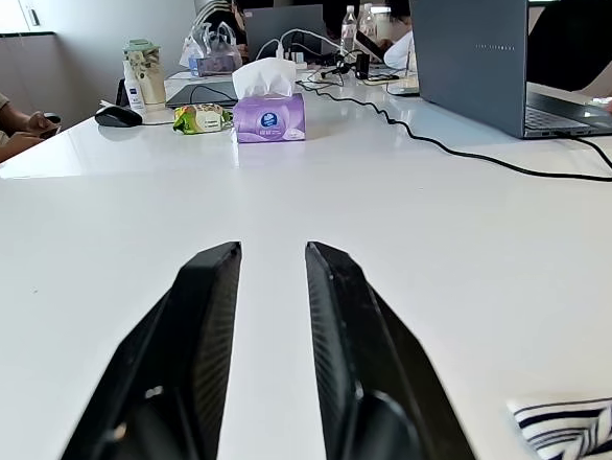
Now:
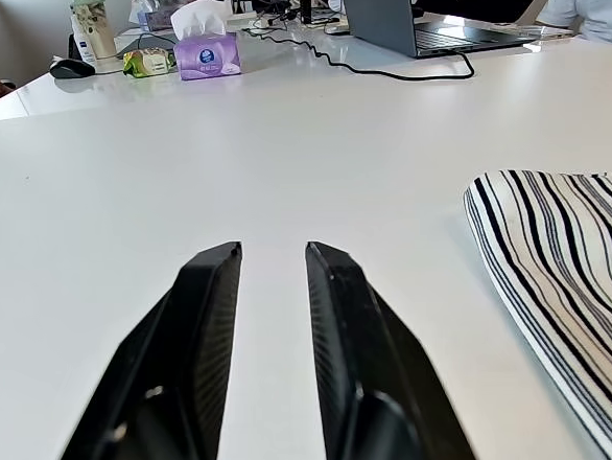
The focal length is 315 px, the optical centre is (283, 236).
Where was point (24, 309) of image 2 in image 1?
out of view
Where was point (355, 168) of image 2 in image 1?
[530, 349]
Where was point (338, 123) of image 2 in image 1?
[462, 241]
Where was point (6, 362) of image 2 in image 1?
out of view
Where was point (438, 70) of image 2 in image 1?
[562, 159]
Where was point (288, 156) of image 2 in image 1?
[405, 299]
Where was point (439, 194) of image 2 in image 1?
out of view
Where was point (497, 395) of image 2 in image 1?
out of view
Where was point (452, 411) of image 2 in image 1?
on the gripper
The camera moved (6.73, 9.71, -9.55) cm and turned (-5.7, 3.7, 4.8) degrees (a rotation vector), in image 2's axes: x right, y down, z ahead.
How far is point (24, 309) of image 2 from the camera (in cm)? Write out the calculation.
Same point in image 1: out of view, so can't triangulate
Depth by eye ≈ 19.6 cm
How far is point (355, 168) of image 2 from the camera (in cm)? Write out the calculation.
Same point in image 1: (530, 349)
Lens distortion: small
Without the rotation = (530, 349) rotated by (5.7, -3.7, -4.8) degrees = (500, 292)
Parallax in x = 500 − 355 = 145 px
Pixels from centre = 500 − 283 = 217 px
Depth = (focal length × move right − pixels from centre × move ahead) ÷ parallax = (315 × 6.73 − 217 × (-9.55)) ÷ 145 = (2119.95 − (-2072.35)) ÷ 145 = 4192.3 ÷ 145 = 28.9 cm
